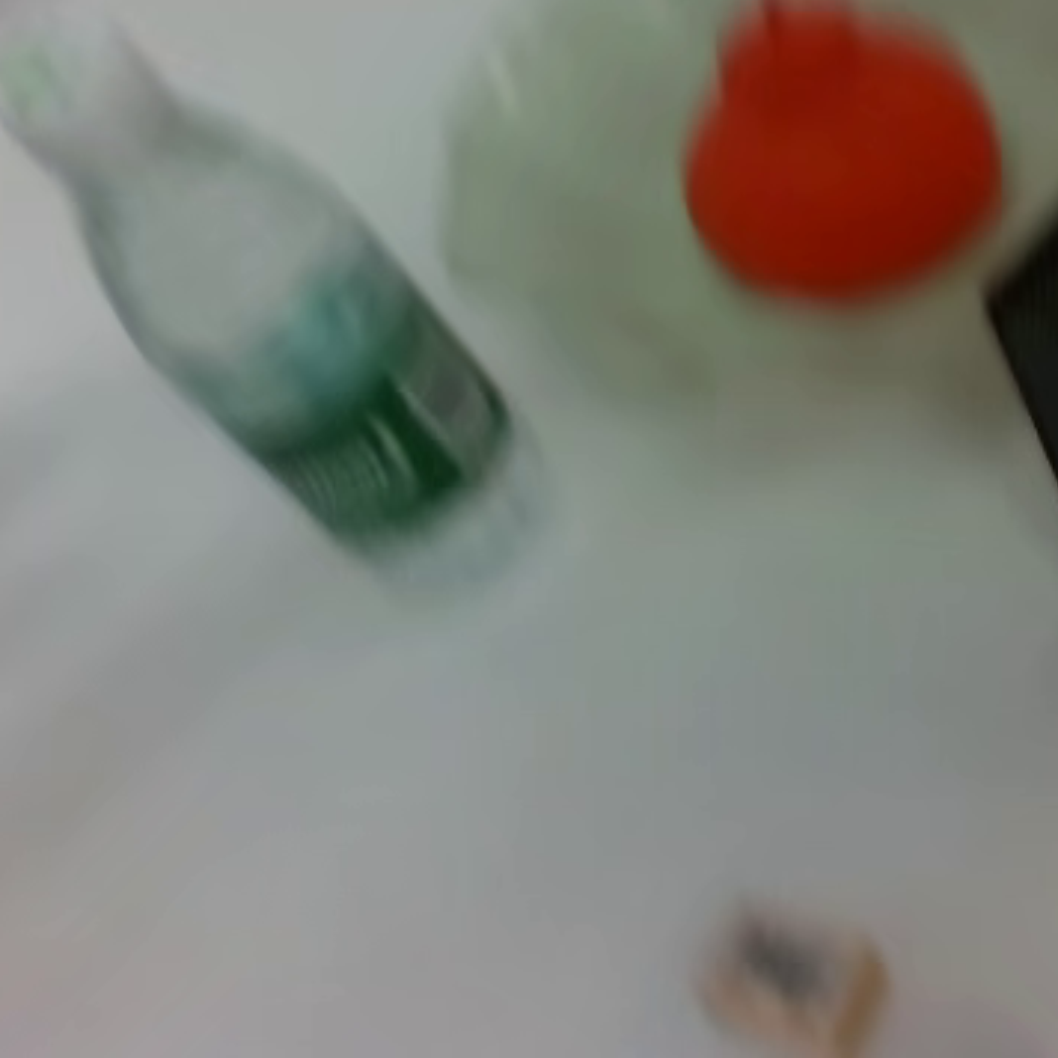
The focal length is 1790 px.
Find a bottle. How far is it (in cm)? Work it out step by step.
Location: (248, 283)
Edges: (175, 382), (349, 207)
Size in pixels = sqrt((349 - 175)^2 + (382 - 207)^2) = 247 px
Real size: about 5.6 cm
Distance from the camera = focal length * real size / size in pixels = 1790 * 5.6 / 247 = 40.6 cm
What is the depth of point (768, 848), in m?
0.38
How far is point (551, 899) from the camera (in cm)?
39.4
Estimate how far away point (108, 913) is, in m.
0.44
